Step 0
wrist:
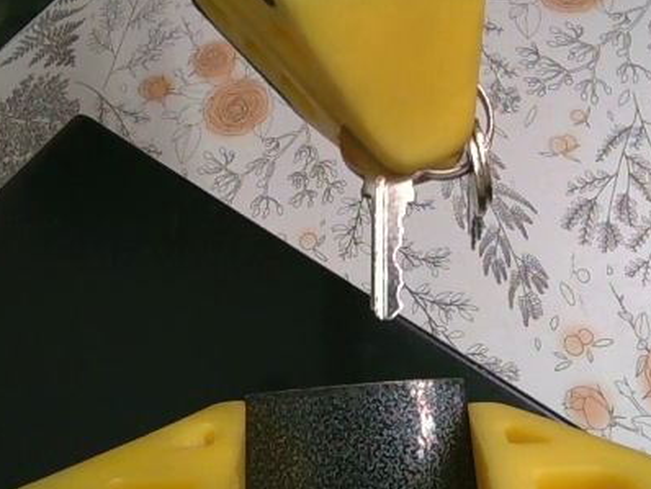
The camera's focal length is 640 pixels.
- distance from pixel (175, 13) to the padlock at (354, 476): 14.8 inches
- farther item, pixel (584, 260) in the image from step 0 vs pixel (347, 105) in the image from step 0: pixel (584, 260) in the image from step 0
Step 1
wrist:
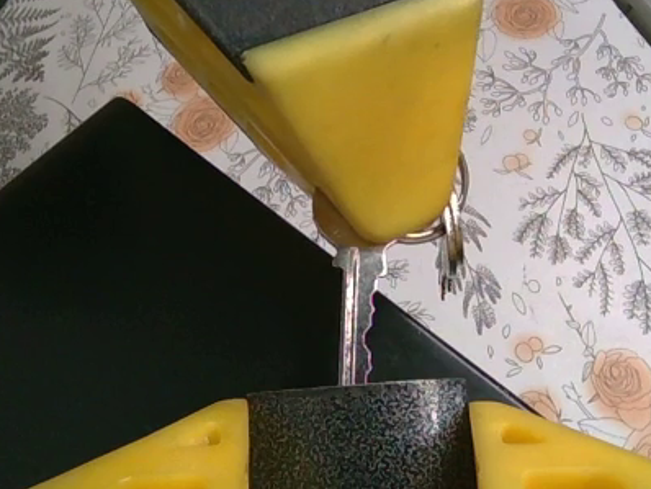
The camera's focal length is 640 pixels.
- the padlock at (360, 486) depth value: 3.3 inches
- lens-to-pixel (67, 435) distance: 4.3 inches
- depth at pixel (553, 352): 11.1 inches
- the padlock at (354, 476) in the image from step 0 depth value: 3.2 inches
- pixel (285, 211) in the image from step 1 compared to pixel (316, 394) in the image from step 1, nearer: pixel (316, 394) in the image from step 1
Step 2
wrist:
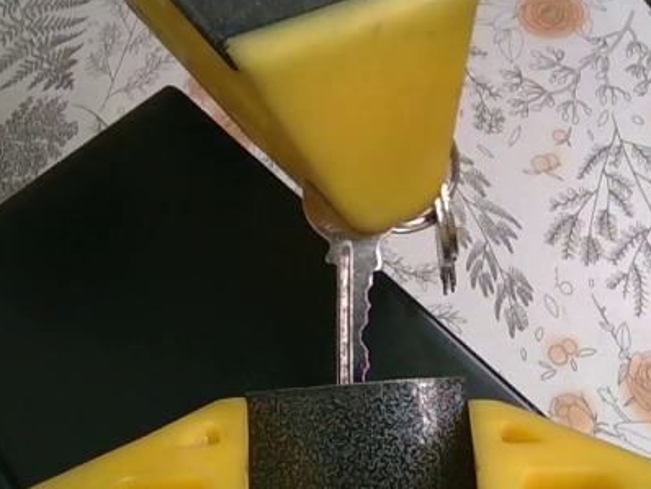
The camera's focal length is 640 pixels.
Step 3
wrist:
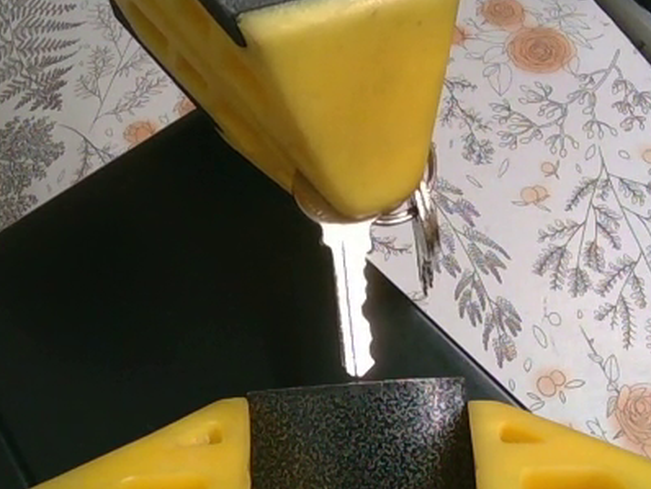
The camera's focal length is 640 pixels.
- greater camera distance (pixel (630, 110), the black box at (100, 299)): pixel (630, 110)
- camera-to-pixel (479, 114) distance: 14.1 inches
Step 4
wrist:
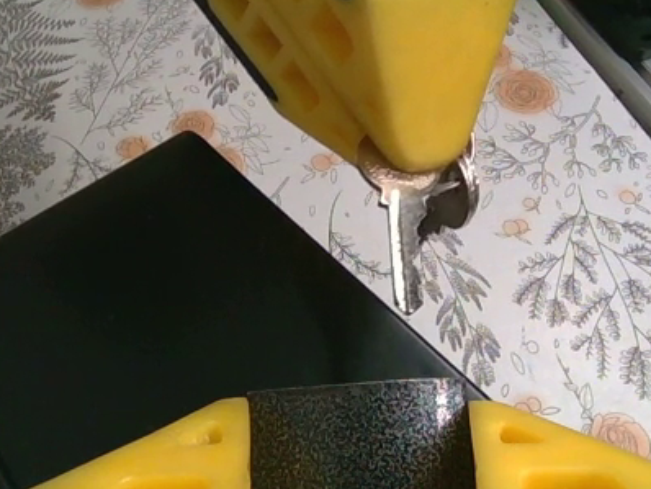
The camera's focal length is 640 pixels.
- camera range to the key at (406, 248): 4.4 inches
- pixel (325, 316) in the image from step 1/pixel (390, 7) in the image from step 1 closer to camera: pixel (390, 7) in the image from step 1
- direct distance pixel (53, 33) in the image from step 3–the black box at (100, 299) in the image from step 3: 15.5 inches
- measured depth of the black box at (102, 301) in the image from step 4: 4.9 inches
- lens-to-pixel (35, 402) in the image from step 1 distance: 4.4 inches
